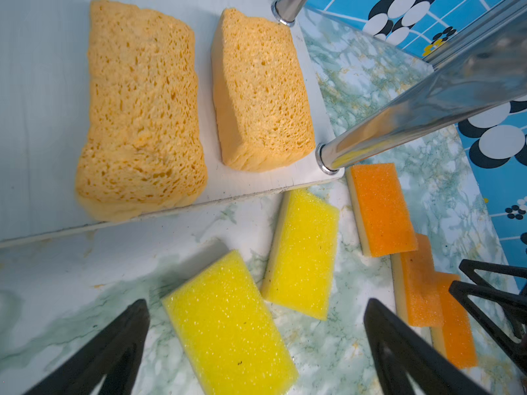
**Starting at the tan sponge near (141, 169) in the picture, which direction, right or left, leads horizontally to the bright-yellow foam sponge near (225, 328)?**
right

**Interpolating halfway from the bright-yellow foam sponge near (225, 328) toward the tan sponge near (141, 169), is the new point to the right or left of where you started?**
left

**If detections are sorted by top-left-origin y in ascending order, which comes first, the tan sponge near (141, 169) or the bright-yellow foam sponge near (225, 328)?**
the tan sponge

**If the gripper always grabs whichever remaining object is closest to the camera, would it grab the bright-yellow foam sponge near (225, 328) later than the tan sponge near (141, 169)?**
yes

